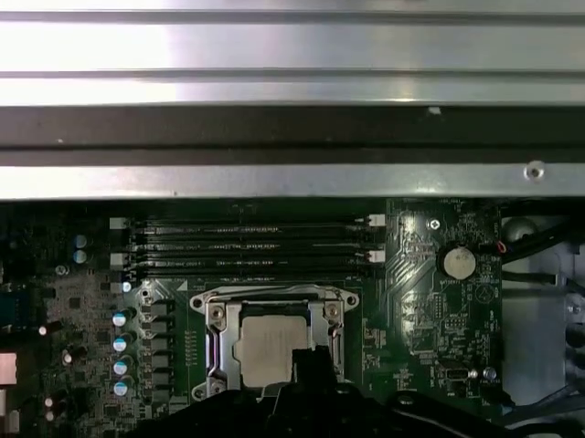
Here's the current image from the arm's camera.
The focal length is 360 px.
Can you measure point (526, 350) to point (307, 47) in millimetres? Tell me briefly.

It's about 253 mm.

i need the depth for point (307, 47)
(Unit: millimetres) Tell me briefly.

About 246 mm.

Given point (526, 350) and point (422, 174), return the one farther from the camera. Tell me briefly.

Point (526, 350), it's more distant.

